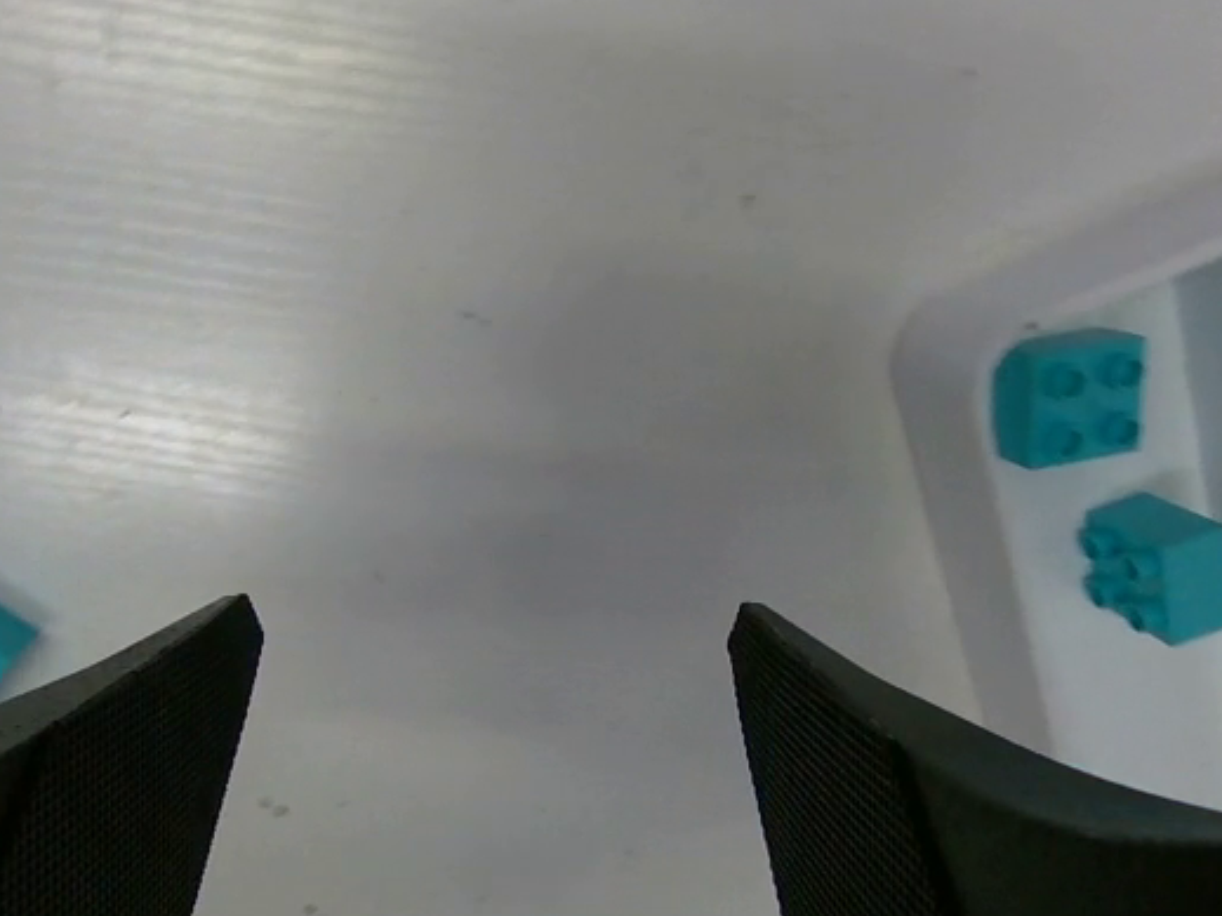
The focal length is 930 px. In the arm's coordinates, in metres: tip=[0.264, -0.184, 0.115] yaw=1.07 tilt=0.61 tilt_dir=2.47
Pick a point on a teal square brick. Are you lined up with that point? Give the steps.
Teal square brick: at (1159, 559)
Spot straight below the gripper: (464, 463)
Error right in the picture: about 0.183 m
Error up in the picture: about -0.022 m
Picture right, in the arm's axes = (cos(yaw), sin(yaw)) = (cos(1.07), sin(1.07)) = (0.480, 0.877)
Picture up, in the arm's axes = (-sin(yaw), cos(yaw)) = (-0.877, 0.480)
Move = error right * picture right + error up * picture up = 0.183 * (0.480, 0.877) + (-0.022) * (-0.877, 0.480) = (0.107, 0.150) m
Goal = tip + move = (0.264, -0.184) + (0.107, 0.150) = (0.371, -0.034) m
Distance to move = sqrt(0.107^2 + 0.150^2) = 0.184 m
Lined up (within 0.02 m)? 0.184 >= 0.02, so no
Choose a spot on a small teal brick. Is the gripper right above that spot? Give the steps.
Small teal brick: at (1065, 394)
Spot straight below the gripper: (464, 463)
Error right in the picture: about 0.154 m
Error up in the picture: about 0.022 m
Picture right, in the arm's axes = (cos(yaw), sin(yaw)) = (cos(1.07), sin(1.07)) = (0.480, 0.877)
Picture up, in the arm's axes = (-sin(yaw), cos(yaw)) = (-0.877, 0.480)
Move = error right * picture right + error up * picture up = 0.154 * (0.480, 0.877) + 0.022 * (-0.877, 0.480) = (0.055, 0.146) m
Goal = tip + move = (0.264, -0.184) + (0.055, 0.146) = (0.319, -0.038) m
Distance to move = sqrt(0.055^2 + 0.146^2) = 0.156 m
Lined up (within 0.02 m)? 0.156 >= 0.02, so no
